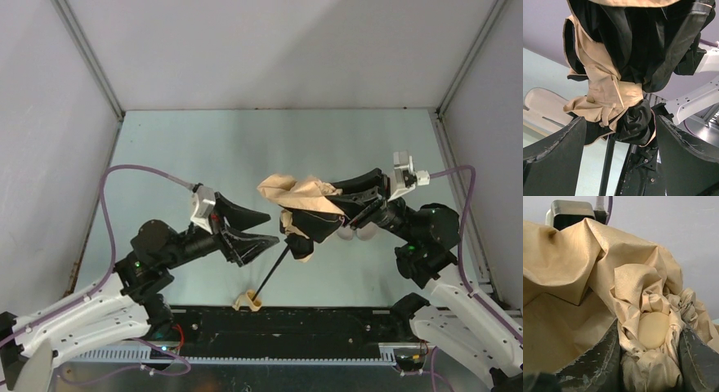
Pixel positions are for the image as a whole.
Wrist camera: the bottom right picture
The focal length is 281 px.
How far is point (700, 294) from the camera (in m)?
0.896
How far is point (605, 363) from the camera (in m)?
0.086
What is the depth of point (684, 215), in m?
0.788
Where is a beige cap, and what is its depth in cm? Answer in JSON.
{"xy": [653, 330], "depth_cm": 11.7}
